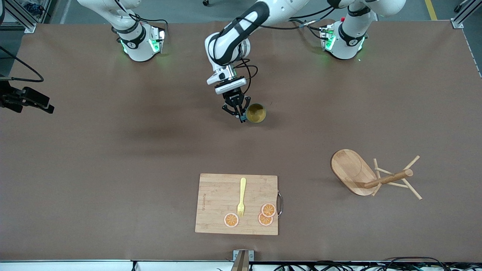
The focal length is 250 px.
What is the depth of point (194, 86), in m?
1.236
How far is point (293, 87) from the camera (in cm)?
122.3
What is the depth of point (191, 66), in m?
1.282
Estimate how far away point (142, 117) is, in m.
1.181
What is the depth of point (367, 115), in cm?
116.4
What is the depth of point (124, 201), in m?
1.044
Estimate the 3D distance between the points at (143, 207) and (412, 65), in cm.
145.1
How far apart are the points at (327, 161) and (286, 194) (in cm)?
23.5
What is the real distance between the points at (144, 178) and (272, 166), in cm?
55.6
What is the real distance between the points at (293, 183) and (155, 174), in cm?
60.0
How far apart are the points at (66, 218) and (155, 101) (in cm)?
62.0
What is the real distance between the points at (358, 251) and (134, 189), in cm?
94.2
